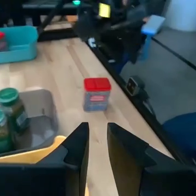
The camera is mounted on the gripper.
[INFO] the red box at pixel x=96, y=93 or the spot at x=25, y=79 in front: the red box at pixel x=96, y=93
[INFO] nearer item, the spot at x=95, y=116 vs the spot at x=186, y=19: the spot at x=95, y=116
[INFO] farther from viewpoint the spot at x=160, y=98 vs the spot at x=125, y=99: the spot at x=160, y=98
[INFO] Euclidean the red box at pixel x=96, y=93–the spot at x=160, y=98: 1496 millimetres
